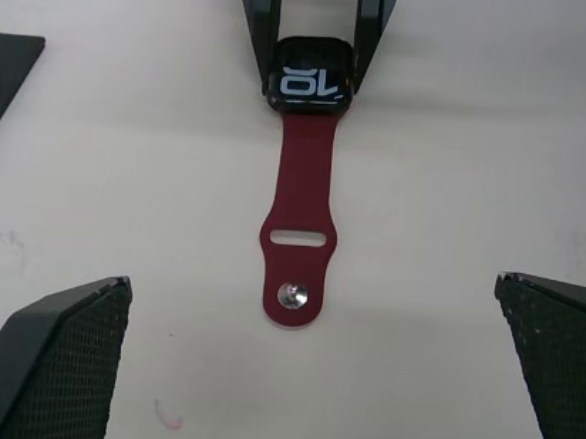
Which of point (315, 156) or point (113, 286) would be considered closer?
point (113, 286)

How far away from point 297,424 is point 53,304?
4.41 inches

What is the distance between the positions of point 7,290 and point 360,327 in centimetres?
12.9

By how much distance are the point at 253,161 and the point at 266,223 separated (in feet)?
0.104

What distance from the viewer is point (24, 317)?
0.072 meters

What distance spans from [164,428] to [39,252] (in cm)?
8.9

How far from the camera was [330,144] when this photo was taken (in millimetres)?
240

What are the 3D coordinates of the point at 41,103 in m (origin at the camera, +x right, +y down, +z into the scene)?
(-0.118, -0.055, 0.260)

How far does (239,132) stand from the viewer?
244 mm

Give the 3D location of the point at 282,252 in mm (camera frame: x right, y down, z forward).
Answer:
(-4, 12, 210)

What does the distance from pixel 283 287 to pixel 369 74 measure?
0.117 meters

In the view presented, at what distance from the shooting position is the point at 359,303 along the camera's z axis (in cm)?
19.7

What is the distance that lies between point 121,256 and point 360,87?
0.130 metres

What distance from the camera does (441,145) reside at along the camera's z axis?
23.9cm

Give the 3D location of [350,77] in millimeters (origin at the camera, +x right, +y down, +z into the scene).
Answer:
(25, -62, 247)

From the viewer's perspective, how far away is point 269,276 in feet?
0.669

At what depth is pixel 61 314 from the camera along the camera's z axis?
74 millimetres

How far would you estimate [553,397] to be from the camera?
85 mm

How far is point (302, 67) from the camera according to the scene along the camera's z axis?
249 millimetres
